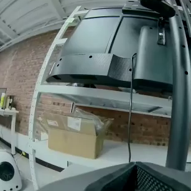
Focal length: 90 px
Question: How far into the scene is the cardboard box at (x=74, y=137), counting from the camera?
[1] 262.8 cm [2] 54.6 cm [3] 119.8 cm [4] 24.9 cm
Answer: [2]

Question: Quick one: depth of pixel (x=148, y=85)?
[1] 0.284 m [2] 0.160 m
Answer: [1]

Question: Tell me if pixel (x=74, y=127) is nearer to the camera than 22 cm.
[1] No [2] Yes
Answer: [1]

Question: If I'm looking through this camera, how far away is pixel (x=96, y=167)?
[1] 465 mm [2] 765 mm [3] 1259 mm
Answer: [1]

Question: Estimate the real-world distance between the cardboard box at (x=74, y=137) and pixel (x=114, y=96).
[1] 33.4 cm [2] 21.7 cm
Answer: [1]

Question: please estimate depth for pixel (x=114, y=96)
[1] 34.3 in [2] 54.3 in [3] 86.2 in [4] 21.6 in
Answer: [4]

